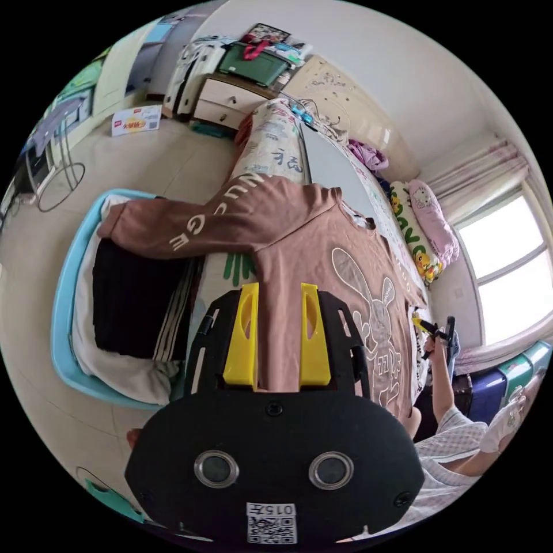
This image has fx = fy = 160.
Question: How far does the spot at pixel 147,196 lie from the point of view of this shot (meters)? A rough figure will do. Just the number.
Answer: 0.28

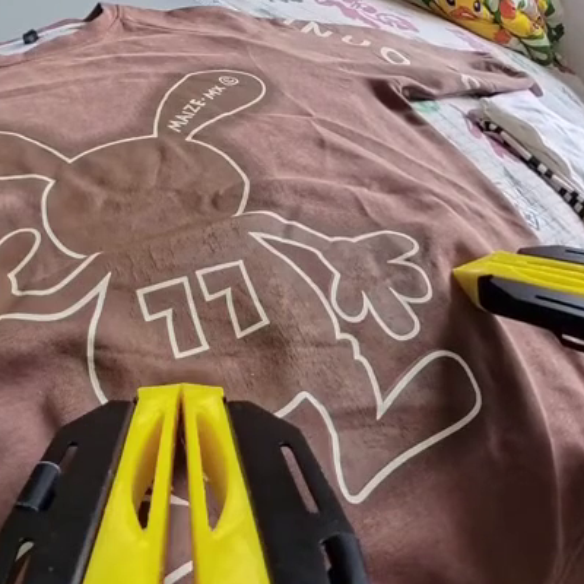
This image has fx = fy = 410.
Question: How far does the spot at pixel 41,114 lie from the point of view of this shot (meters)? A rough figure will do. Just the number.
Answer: 0.27

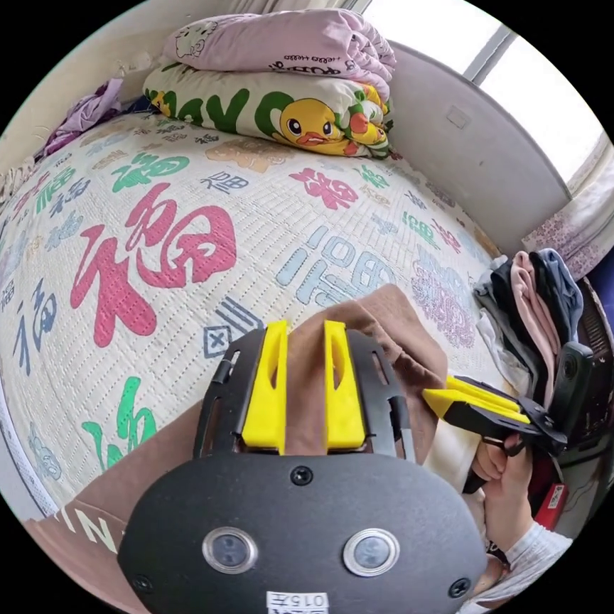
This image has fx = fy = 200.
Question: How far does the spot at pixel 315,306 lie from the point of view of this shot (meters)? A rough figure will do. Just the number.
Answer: 0.19

